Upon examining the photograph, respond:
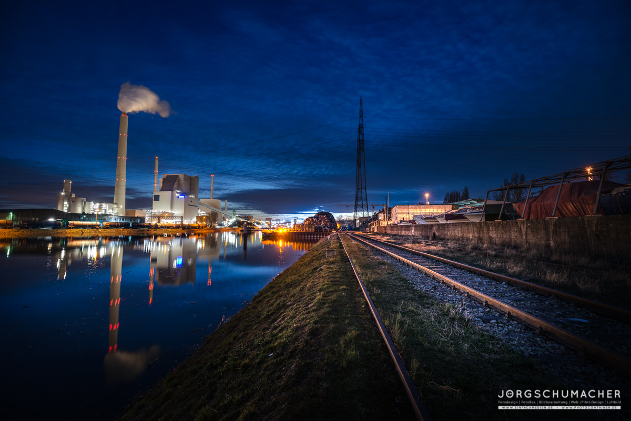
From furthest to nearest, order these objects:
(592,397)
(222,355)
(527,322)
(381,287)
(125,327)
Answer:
(125,327)
(381,287)
(222,355)
(527,322)
(592,397)

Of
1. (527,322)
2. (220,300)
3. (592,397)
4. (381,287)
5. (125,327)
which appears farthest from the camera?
(220,300)

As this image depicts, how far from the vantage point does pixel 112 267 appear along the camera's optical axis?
78.6 ft

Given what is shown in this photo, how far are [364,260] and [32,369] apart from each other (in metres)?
12.9

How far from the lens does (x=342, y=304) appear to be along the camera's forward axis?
6.51 metres

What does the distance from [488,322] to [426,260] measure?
27.3 ft

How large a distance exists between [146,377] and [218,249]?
124ft

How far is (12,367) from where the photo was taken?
7500 millimetres

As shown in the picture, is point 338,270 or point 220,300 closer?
point 338,270

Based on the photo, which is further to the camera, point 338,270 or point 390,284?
point 338,270

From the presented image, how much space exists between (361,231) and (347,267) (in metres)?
67.6

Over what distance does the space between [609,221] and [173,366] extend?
15468 mm

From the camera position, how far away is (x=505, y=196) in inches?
637

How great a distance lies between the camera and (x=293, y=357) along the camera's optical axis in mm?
4434

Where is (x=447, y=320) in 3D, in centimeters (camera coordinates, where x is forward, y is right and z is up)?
(508, 263, -219)

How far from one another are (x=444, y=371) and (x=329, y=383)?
1490 mm

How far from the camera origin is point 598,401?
2.69 metres

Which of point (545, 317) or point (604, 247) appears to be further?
point (604, 247)

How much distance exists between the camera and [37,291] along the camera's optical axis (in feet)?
50.9

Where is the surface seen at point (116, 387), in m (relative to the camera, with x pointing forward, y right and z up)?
(6.86, -5.34, -4.76)

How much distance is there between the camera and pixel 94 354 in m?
8.37

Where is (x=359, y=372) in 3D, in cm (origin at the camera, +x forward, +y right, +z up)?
(338, 59, -215)

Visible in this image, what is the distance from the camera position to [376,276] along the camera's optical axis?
31.3 feet
